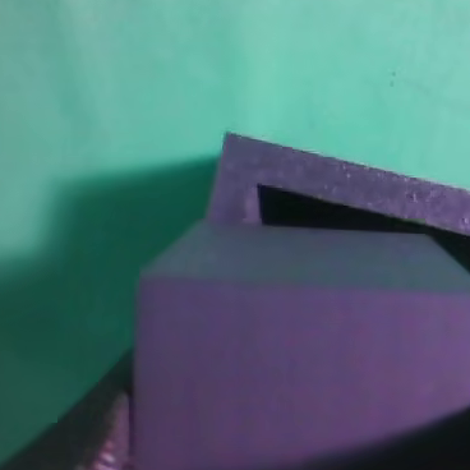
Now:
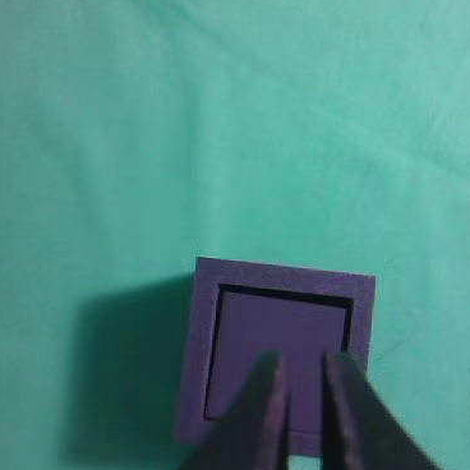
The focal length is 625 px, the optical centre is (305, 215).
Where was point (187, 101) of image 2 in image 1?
out of view
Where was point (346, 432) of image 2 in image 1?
on the gripper
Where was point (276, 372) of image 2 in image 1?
on the gripper
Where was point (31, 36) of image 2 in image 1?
out of view
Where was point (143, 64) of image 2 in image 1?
out of view
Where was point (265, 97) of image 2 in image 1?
out of view
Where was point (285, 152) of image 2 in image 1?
[373, 16]
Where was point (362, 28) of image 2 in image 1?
out of view
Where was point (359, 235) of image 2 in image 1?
out of view
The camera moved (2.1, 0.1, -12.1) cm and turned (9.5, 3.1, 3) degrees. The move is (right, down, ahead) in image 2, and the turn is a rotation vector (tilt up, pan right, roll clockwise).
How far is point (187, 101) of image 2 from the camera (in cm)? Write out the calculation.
In image 1: out of view, so can't triangulate
Depth by eye ≈ 36.7 cm
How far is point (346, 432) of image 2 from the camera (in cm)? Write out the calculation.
In image 1: it moves with the camera, so can't triangulate
Depth by eye ≈ 8.7 cm
